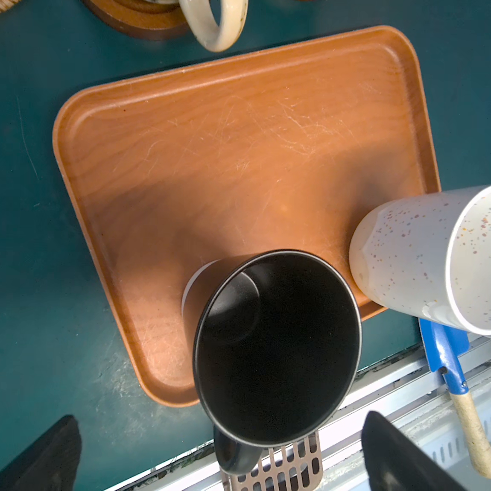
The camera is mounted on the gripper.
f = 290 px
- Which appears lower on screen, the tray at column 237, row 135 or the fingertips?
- The fingertips.
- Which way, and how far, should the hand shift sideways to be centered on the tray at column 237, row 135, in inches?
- Right by 0.5 in.
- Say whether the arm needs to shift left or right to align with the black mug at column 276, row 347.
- Right.
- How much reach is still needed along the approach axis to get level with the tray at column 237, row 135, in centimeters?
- 17.5 cm.
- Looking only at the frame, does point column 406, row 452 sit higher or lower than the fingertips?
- Lower.
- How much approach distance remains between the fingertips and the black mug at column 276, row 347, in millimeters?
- 82 mm.
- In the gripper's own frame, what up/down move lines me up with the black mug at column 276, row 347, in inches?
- Down by 2.3 in.
